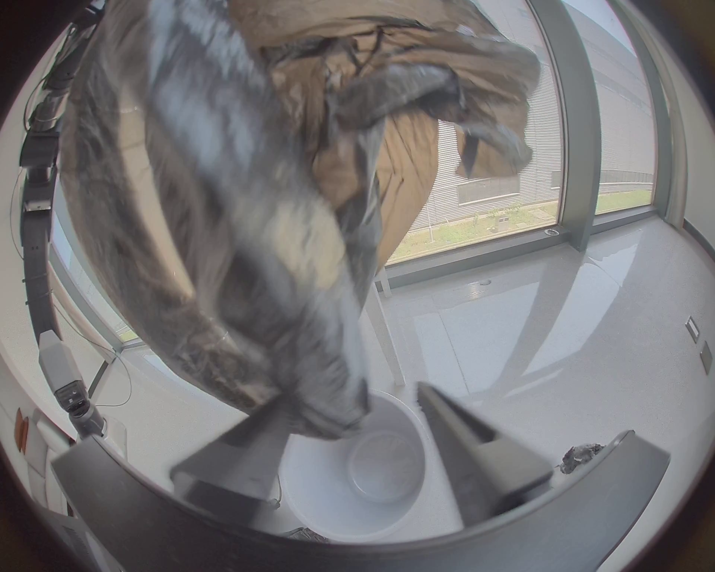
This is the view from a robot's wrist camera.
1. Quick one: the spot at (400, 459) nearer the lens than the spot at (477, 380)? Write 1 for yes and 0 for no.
1
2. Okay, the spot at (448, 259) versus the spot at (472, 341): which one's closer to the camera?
The spot at (472, 341).
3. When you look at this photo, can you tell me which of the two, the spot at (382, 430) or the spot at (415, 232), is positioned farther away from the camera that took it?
The spot at (415, 232).
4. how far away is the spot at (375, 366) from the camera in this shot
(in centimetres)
56.9 centimetres.
